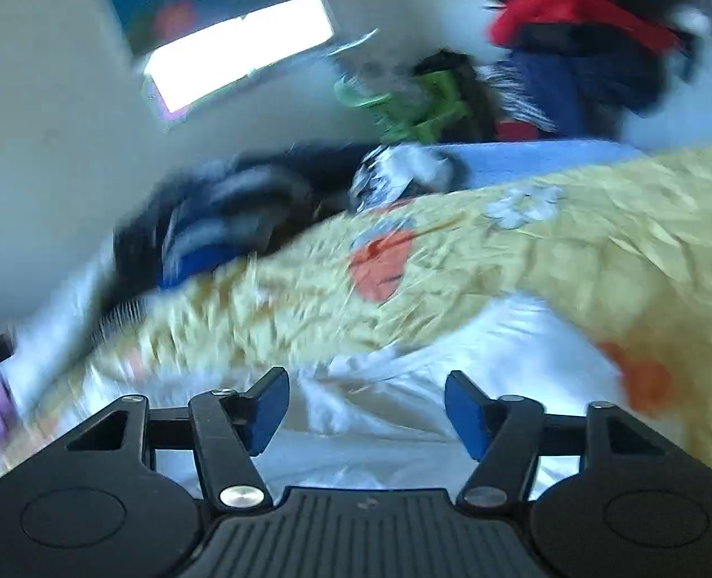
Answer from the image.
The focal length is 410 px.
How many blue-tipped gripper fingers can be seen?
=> There are two blue-tipped gripper fingers.
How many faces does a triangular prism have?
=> A triangular prism has five faces.
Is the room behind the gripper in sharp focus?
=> No, the background looks blurry and soft.
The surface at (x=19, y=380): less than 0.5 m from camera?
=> No.
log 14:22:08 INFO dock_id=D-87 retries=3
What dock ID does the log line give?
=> The dock ID is D-87.
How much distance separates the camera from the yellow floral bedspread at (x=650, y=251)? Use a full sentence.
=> The photo places the yellow floral bedspread at (x=650, y=251) at a depth of 0.285 m.
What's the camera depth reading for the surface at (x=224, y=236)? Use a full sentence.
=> In camera coordinates, the surface at (x=224, y=236) has a depth of 0.619 m.
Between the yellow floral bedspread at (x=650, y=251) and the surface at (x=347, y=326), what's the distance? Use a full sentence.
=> The segment joining the yellow floral bedspread at (x=650, y=251) and the surface at (x=347, y=326) has a length of 0.288 m.
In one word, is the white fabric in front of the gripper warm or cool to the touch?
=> Unknown
